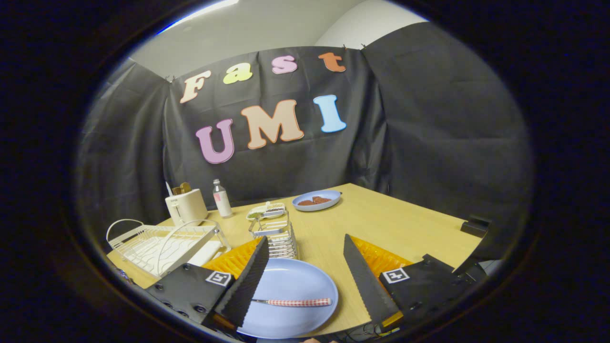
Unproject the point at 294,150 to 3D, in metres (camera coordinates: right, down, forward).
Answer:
(-0.090, -0.188, 0.935)

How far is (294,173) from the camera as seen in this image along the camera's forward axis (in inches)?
37.71

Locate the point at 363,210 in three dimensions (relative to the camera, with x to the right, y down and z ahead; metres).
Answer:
(0.167, 0.115, 0.451)

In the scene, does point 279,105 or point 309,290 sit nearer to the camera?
point 309,290

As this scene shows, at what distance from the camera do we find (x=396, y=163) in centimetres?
90.2

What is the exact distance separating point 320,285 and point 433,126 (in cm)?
91.8

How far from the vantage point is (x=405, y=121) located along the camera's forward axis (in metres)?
0.759

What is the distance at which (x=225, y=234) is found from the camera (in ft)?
1.371

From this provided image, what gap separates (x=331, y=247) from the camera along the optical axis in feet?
0.934

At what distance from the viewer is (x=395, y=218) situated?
1.156 ft

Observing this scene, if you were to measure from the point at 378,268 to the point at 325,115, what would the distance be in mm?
979

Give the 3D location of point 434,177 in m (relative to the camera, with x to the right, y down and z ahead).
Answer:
(0.689, 0.002, 0.650)

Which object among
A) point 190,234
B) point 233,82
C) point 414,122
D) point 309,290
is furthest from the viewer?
point 233,82

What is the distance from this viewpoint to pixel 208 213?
70.7 centimetres

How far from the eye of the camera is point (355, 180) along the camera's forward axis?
0.953 metres

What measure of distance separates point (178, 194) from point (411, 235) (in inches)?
33.69

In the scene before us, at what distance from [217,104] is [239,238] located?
100.7 cm

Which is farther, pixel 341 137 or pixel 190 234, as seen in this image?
pixel 341 137

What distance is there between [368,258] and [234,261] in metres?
0.102

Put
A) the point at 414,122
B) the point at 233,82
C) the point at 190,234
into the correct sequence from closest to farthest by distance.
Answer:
the point at 190,234
the point at 414,122
the point at 233,82

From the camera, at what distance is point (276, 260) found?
9.29 inches

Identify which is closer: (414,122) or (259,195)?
(414,122)

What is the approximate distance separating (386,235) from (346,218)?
0.470 ft
